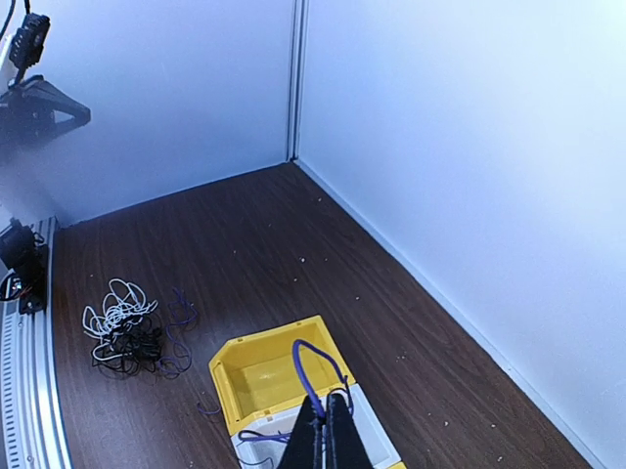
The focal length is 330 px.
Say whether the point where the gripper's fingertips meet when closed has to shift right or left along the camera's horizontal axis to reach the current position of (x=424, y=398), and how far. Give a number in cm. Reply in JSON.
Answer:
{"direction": "right", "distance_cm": 16.7}

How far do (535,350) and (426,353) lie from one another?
200mm

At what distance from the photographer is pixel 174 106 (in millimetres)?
727

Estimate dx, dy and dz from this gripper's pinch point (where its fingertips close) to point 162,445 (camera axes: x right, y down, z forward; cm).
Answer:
(-22.2, 24.8, 27.7)

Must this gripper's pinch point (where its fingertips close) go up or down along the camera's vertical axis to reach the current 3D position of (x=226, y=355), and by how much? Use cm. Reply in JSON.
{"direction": "down", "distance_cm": 12.1}

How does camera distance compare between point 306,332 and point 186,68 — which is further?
point 186,68

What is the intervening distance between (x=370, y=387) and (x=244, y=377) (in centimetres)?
19.7

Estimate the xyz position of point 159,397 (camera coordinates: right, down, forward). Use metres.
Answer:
(-0.241, 0.251, 0.424)

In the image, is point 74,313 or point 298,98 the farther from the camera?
point 298,98

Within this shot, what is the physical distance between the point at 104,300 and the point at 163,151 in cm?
41.9

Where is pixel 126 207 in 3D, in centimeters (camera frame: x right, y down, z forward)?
(-48.7, -6.3, 74.9)

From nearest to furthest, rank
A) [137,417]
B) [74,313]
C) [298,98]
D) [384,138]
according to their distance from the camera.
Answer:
[137,417], [74,313], [384,138], [298,98]

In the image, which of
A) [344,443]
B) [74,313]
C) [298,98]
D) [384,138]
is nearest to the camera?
[344,443]

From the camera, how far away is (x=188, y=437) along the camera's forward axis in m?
0.386

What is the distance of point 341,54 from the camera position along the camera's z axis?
688mm

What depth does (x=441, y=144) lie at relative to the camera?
54.4 cm

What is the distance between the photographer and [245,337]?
1.452 feet

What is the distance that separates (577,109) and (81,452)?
2.760ft

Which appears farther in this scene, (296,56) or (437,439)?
(296,56)

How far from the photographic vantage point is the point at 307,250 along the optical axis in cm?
69.8

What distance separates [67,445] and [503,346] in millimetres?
762

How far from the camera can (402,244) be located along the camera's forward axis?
28.10 inches

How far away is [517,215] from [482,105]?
0.181 metres

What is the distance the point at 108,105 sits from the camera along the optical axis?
0.625 meters

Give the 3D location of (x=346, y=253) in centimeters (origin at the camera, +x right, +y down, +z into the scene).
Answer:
(6.1, 4.5, 70.3)

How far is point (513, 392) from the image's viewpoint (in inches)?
18.48

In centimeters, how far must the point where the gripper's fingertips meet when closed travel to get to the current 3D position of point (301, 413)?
1.7
